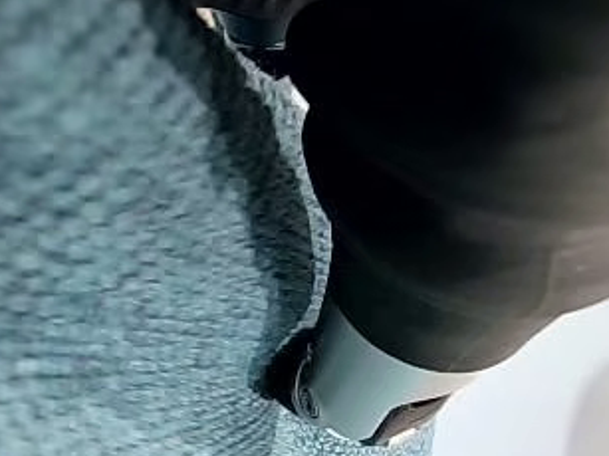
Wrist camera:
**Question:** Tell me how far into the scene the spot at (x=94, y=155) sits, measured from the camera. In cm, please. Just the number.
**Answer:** 7

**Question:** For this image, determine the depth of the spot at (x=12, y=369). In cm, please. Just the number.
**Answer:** 6

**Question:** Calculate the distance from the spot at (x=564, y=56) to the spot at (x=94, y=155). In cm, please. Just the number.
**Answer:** 5

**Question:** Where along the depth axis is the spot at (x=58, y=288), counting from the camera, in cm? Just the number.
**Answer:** 7

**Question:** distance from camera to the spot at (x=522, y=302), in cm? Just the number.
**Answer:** 8

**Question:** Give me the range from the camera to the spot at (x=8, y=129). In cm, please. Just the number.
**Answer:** 6

